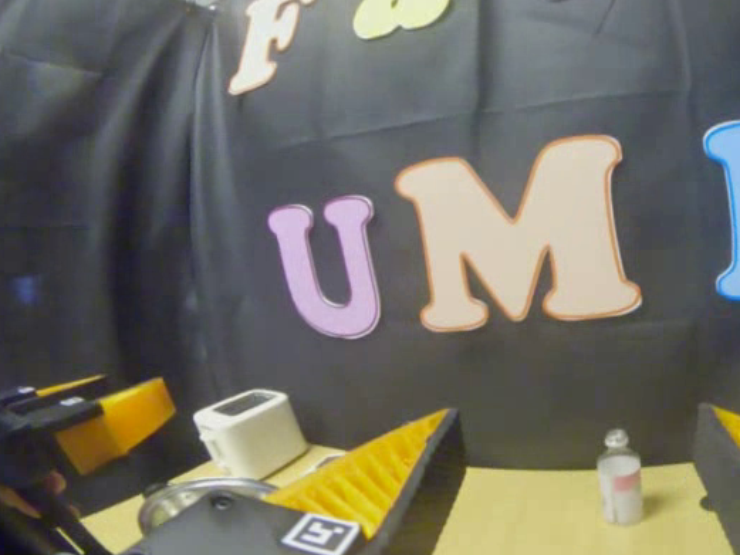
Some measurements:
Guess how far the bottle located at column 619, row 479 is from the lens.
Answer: 49.7 cm
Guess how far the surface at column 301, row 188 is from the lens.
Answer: 96.2 cm
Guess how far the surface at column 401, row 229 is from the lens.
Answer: 82.9 cm
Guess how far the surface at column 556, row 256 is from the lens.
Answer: 66.8 cm
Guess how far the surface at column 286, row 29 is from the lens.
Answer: 97.5 cm
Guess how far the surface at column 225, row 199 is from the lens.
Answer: 112.8 cm
